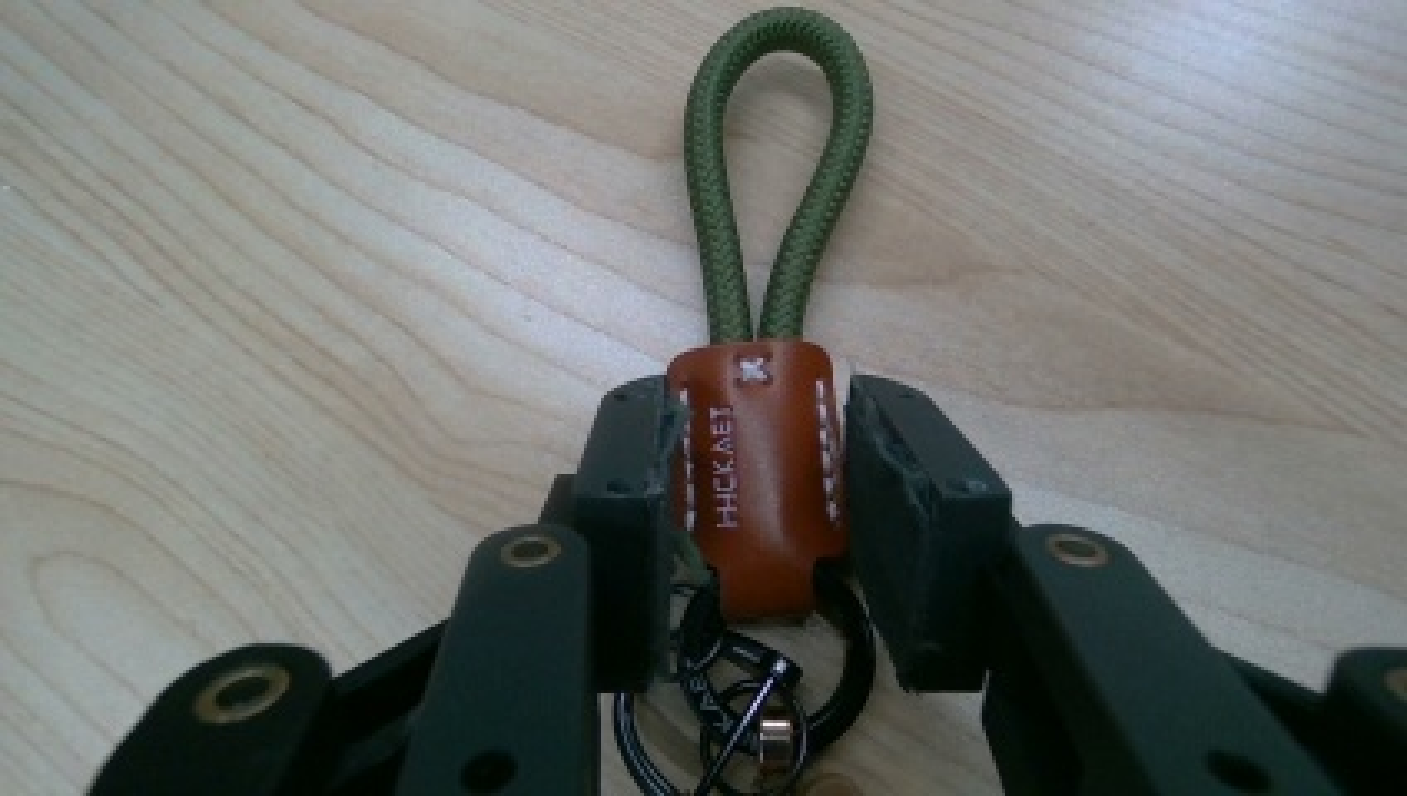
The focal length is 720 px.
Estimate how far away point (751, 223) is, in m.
0.128
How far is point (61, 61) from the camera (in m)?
0.152
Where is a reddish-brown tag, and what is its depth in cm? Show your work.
Position in the image: (758, 502)
Endpoints: (750, 342), (765, 614)
Apparent size = √((765 − 750)² + (614 − 342)²) = 272 px
Real size ≈ 3.3 cm
Depth = focal length × real size ÷ apparent size = 720 × 3.3 ÷ 272 = 8.7 cm
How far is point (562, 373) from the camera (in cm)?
12.2
